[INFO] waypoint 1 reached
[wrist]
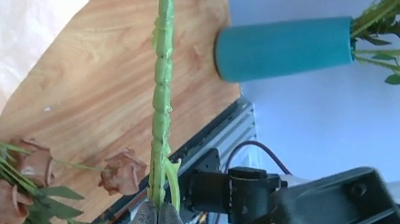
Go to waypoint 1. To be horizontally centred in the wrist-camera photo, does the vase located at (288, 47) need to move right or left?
left
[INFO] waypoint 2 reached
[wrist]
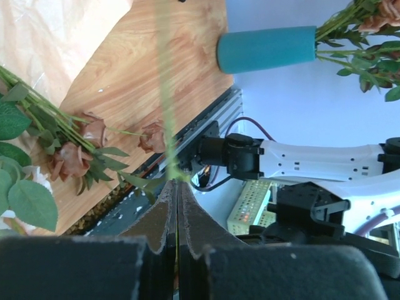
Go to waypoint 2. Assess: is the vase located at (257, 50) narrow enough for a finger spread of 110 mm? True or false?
true
